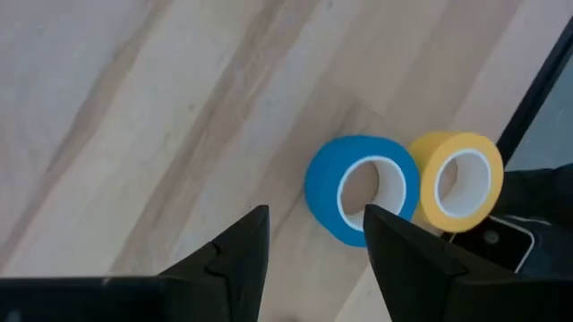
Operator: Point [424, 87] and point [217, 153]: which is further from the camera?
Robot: point [424, 87]
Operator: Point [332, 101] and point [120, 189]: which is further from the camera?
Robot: point [332, 101]
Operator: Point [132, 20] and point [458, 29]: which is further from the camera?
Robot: point [458, 29]
